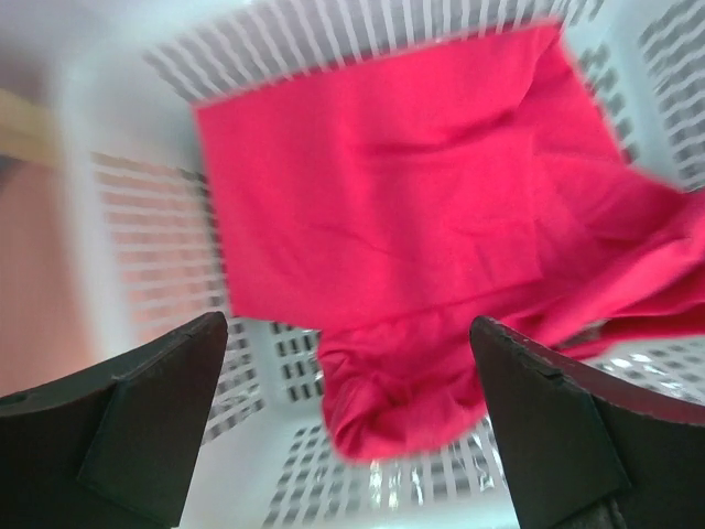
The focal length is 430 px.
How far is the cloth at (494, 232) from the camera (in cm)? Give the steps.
Real span ≈ 25.8 cm
Edges: (232, 294), (675, 190)
Span in pixels = sqrt((675 - 232)^2 + (294 - 190)^2) = 455 px
Distance from the camera = focal length * real span / span in pixels = 430 * 25.8 / 455 = 24.4 cm
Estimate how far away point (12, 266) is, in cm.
29.7
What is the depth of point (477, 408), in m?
0.211
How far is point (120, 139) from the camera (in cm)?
22.7
